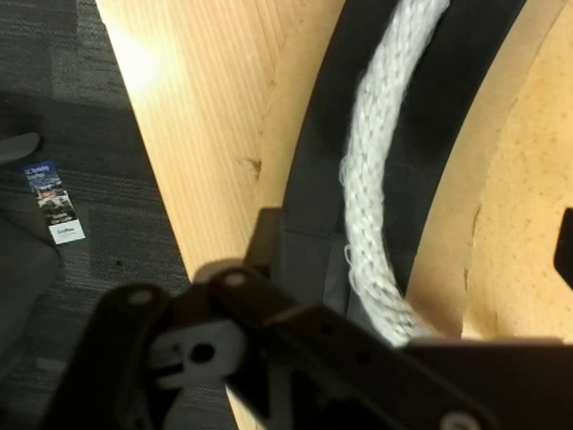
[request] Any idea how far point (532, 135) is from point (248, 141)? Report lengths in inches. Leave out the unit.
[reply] 6.4
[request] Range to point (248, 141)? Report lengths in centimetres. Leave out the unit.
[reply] 29.7
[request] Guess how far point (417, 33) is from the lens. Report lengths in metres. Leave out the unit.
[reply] 0.183
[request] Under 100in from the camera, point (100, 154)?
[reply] yes
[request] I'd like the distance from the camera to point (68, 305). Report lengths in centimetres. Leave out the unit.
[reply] 147.2
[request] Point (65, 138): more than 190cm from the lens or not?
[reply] no
